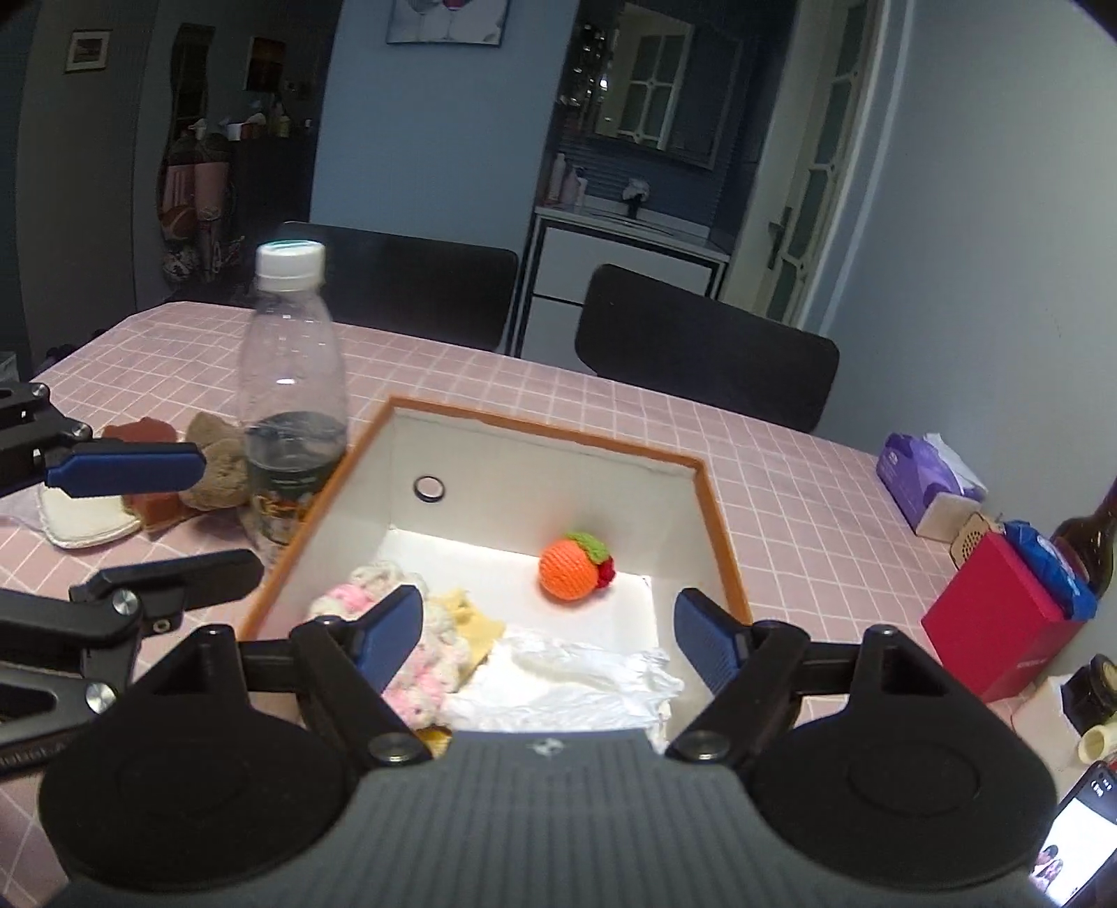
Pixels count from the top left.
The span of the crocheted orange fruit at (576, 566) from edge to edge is 5.0 centimetres.
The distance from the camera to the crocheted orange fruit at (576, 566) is 33.9 centimetres.
